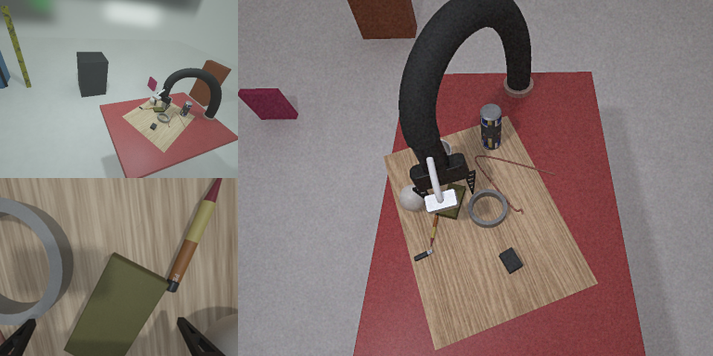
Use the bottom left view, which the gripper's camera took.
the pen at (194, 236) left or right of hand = right
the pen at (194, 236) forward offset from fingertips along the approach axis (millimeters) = 24
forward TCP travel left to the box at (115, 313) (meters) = 0.008
